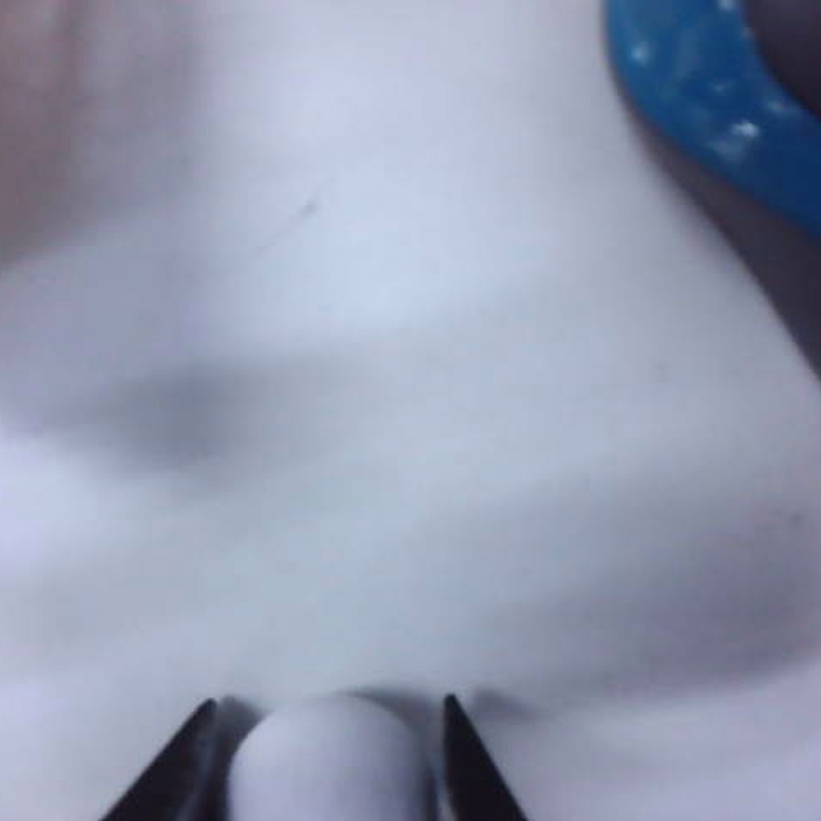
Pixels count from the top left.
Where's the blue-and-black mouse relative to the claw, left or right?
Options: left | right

right

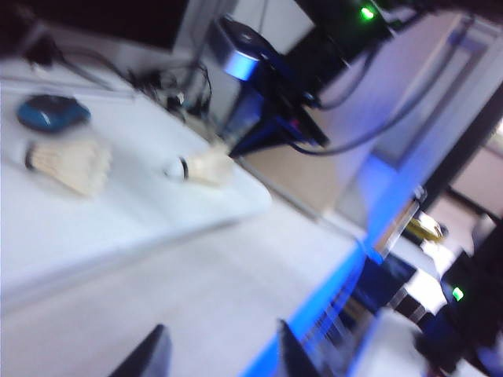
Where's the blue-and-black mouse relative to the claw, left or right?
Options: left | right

left

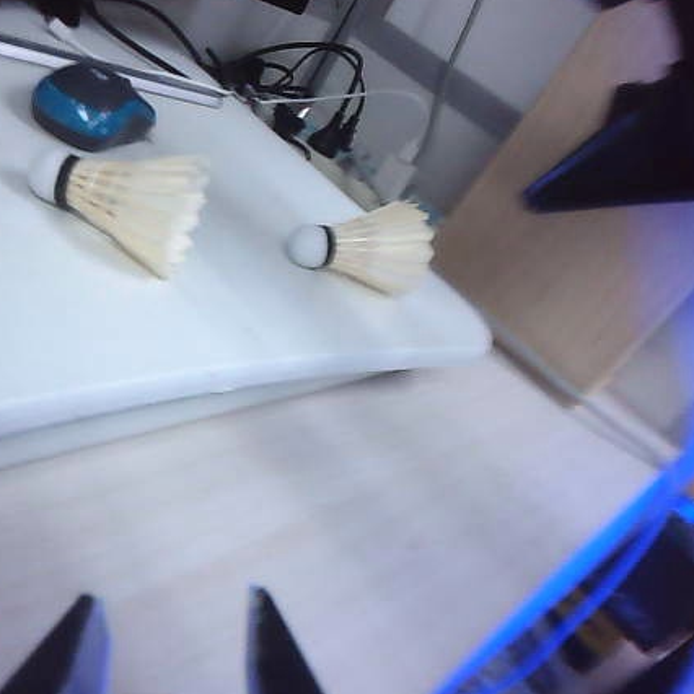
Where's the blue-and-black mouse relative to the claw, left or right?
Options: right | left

left

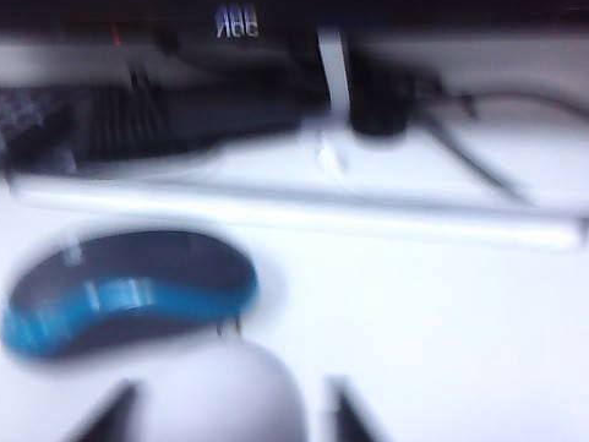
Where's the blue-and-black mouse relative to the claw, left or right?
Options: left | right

left

